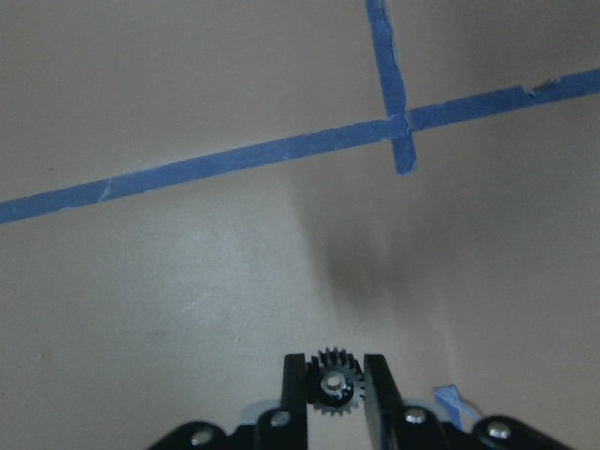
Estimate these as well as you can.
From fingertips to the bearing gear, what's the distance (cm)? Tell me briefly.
roughly 0.9 cm
